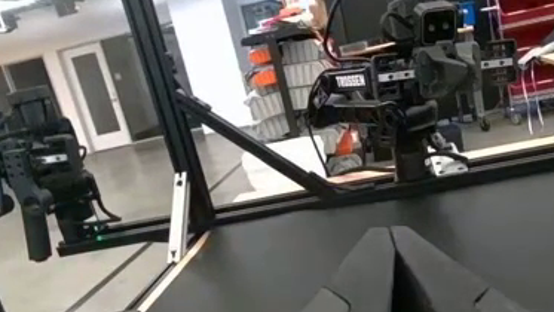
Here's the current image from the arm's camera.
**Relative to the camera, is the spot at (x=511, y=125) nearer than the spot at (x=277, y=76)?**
No.

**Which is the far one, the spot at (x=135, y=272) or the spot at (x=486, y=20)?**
spot at (x=486, y=20)

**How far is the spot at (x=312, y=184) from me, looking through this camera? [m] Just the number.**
0.77

